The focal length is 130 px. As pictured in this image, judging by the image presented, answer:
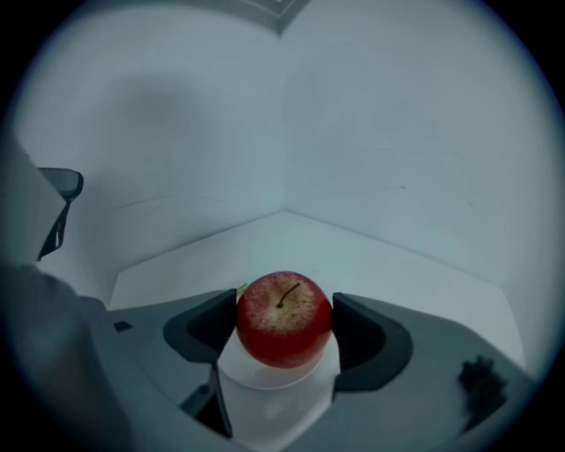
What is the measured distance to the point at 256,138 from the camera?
409 mm

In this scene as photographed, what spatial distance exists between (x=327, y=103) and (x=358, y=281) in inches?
18.26

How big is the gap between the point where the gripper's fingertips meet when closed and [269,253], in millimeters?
197

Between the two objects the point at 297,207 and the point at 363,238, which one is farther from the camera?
the point at 297,207

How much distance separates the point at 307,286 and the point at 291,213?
1.526 ft

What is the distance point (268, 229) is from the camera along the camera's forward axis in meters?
0.418

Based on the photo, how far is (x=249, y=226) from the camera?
1.456 ft

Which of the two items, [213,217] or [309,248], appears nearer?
[309,248]

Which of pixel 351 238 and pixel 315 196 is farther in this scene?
pixel 315 196

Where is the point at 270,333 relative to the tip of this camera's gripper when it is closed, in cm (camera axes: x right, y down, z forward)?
(0.0, 0.4, -4.7)

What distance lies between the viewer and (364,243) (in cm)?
31.8

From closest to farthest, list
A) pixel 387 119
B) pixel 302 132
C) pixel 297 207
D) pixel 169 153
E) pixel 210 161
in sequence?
pixel 387 119, pixel 169 153, pixel 210 161, pixel 302 132, pixel 297 207

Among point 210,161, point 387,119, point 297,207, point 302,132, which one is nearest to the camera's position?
point 387,119

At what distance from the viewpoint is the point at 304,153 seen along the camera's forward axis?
1.367ft

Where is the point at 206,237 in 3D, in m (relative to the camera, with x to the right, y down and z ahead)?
(-0.241, 0.039, 0.381)

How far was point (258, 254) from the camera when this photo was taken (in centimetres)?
30.1

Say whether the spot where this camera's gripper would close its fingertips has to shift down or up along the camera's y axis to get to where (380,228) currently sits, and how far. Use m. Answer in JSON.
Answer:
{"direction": "up", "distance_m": 0.045}

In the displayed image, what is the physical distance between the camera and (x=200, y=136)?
0.979 feet

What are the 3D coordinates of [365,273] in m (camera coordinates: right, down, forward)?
(0.159, 0.093, 0.227)

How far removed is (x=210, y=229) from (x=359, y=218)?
1.504 ft

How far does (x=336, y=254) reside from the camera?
11.24 inches

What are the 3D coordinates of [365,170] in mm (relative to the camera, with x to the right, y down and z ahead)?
(211, -141, 301)

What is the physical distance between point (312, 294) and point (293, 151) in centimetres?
48.3

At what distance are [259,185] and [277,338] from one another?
0.479 metres

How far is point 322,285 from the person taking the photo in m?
0.213

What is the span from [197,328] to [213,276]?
0.739 ft

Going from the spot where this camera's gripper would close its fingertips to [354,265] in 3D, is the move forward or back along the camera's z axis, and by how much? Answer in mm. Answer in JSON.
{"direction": "forward", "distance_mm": 143}
